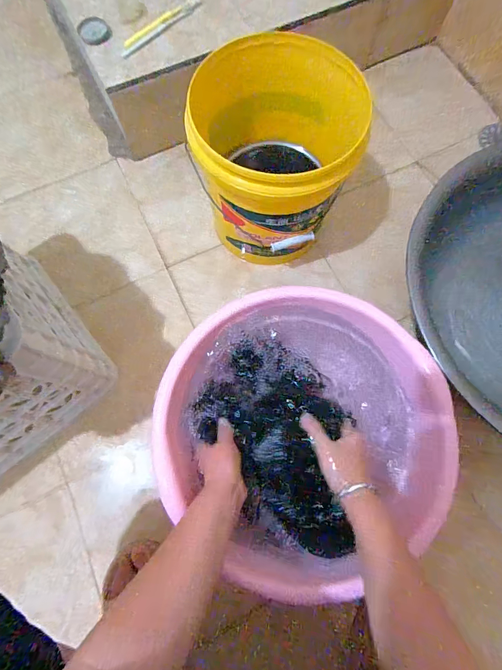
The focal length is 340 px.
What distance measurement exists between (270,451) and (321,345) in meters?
0.187

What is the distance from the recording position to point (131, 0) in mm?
695

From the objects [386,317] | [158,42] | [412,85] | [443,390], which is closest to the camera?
[443,390]

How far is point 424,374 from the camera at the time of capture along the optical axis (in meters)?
0.478

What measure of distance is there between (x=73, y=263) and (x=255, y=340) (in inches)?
18.82

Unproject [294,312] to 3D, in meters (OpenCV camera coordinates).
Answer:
(0.068, -0.035, 0.529)

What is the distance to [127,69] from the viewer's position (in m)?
0.650

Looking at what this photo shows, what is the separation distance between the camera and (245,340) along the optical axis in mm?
513

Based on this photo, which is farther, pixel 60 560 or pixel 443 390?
pixel 60 560

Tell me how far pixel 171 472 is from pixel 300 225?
0.425 meters

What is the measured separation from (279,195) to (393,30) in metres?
0.623

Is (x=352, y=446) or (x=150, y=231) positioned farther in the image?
(x=150, y=231)

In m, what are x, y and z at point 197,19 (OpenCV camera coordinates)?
(-0.108, -0.643, 0.692)

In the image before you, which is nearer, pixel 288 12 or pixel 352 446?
pixel 352 446

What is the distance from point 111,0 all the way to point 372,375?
2.944 ft

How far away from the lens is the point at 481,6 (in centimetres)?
70.6

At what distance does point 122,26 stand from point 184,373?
0.708 metres

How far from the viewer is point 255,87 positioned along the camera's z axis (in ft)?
1.898

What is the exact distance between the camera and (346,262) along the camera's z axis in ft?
2.653

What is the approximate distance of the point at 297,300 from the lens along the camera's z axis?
0.530 meters

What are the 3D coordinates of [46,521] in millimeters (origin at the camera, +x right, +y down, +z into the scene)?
(-347, 316, 575)

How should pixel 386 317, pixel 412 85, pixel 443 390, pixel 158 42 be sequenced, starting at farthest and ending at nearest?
pixel 412 85
pixel 158 42
pixel 386 317
pixel 443 390

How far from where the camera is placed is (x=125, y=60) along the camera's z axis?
654 mm
